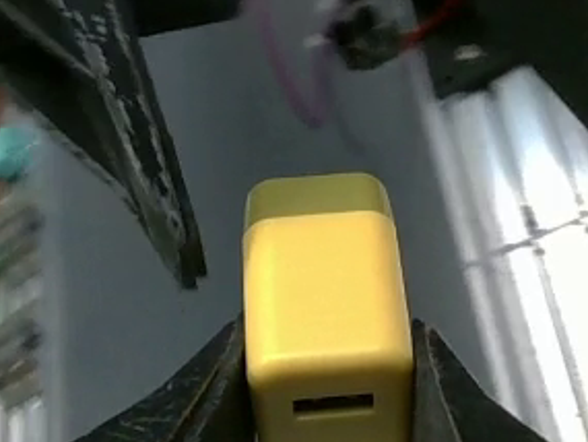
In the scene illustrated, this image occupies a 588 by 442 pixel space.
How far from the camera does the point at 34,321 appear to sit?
2.419 ft

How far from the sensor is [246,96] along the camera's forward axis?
64.0 centimetres

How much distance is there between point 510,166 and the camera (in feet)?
1.499

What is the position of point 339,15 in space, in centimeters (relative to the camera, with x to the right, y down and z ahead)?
(3.3, -14.7, 58.4)

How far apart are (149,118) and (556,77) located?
8.9cm

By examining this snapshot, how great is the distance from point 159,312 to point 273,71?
20.4cm

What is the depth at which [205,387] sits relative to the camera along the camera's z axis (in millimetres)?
113

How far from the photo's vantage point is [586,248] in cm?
41.1

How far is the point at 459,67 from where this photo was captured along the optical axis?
0.494m

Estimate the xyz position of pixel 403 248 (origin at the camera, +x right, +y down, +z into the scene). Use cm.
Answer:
(6.7, 1.7, 49.2)

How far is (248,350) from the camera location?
0.413ft

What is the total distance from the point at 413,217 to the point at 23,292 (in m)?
0.438

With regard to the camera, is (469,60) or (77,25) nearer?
(77,25)

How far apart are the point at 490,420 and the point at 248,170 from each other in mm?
522

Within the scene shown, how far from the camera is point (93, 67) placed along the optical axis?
13.8cm

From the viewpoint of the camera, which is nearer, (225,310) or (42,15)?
(42,15)

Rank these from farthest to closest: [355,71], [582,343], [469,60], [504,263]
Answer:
[355,71]
[469,60]
[504,263]
[582,343]

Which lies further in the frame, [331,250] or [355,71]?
[355,71]

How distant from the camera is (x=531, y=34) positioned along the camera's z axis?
179mm

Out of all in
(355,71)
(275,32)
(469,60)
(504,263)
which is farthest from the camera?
(275,32)

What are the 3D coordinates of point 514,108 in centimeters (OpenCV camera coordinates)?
(12.9, -6.6, 46.7)

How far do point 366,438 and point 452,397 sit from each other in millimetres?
19

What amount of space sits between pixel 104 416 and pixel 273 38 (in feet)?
1.056
